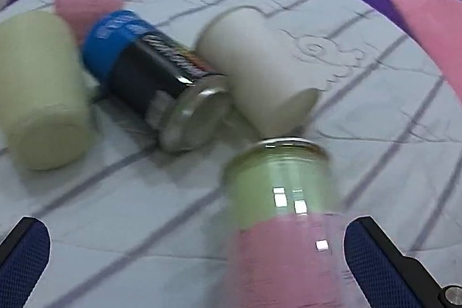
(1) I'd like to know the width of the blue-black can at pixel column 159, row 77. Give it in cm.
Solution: Approx. 5.5 cm.
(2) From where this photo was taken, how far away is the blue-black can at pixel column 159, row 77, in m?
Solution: Approx. 0.228 m.
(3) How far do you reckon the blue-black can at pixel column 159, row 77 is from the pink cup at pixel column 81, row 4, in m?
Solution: Approx. 0.132 m.
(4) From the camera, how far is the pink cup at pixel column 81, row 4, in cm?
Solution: Approx. 30.1 cm.
